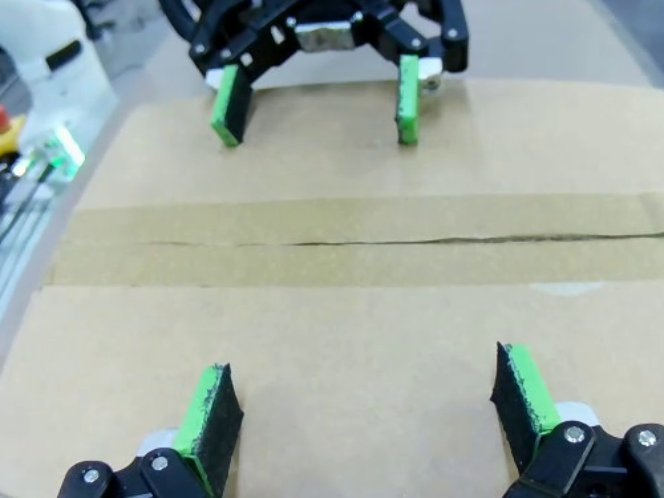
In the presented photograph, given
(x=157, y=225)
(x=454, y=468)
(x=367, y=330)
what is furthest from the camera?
(x=157, y=225)

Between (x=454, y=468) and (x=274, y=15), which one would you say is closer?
(x=454, y=468)

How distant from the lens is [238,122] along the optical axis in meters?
0.243

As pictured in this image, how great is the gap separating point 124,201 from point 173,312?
0.262 ft

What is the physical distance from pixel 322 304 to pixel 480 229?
70 mm

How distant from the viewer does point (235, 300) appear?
0.592 ft

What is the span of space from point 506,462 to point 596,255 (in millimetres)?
93

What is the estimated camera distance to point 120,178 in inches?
9.42

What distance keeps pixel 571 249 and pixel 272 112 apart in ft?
0.556

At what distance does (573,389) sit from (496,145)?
0.124 meters

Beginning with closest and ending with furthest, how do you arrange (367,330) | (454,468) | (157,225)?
(454,468)
(367,330)
(157,225)

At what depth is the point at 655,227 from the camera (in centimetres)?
17.6

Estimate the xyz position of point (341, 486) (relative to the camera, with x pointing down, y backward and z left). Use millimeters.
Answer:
(70, -132, -3)

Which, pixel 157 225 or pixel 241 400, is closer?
pixel 241 400

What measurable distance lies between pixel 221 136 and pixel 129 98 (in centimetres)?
35.0

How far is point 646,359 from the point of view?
0.141 m

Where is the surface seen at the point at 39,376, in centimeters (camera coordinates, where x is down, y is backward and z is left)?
(5.1, -16.6, 11.8)

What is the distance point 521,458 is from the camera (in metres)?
0.108

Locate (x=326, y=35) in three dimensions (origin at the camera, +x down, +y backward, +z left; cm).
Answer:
(-11.6, -24.5, 0.4)

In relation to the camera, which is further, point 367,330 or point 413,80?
point 413,80

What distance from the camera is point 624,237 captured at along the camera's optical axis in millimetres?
176

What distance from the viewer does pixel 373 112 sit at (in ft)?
0.812

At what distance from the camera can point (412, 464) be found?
0.133m
